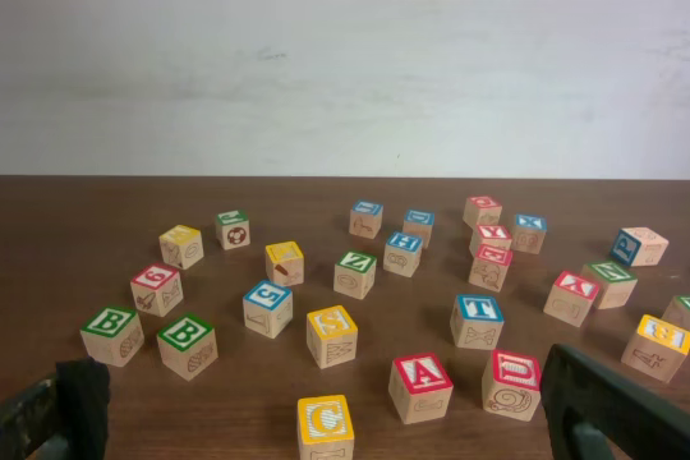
Question: Of the block @ column 657, row 350 or the cube @ column 511, row 377, which would a left-moving sweep hit last?
(A) the block
(B) the cube
Answer: B

Question: Turn this picture upside down. Is the block @ column 657, row 350 then on the left or right of the cube @ column 511, row 377?
(A) right
(B) left
Answer: B

